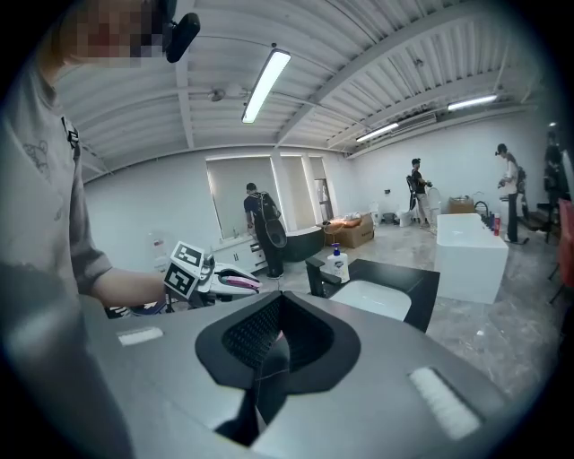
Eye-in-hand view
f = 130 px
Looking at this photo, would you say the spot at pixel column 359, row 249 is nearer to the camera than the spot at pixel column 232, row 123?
No.
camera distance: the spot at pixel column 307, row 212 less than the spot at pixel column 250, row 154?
No.
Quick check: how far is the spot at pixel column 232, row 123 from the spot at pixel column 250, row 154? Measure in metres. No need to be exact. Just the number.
0.9
